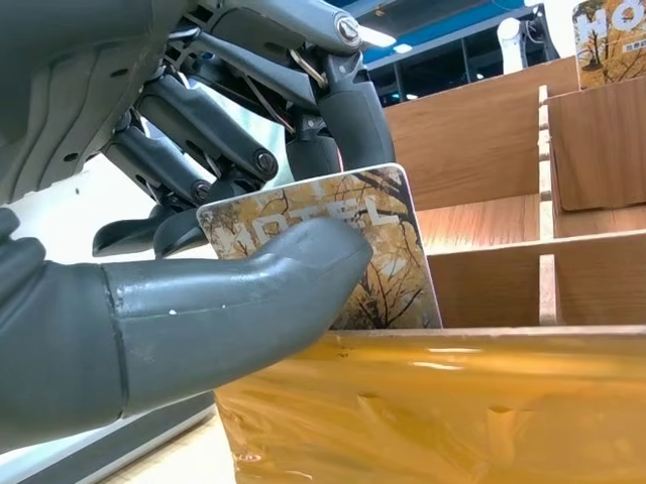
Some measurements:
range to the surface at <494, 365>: 8.8 cm
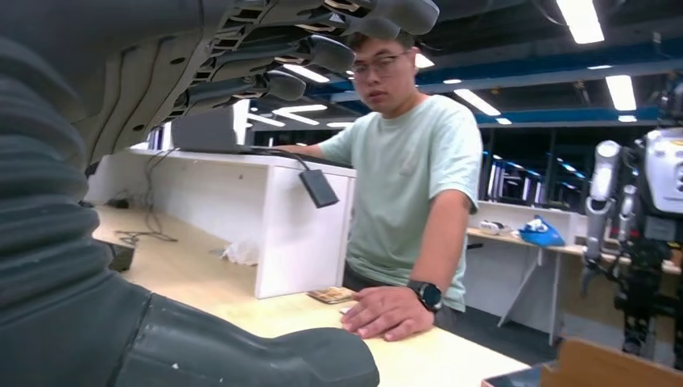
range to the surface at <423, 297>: 53.8 cm
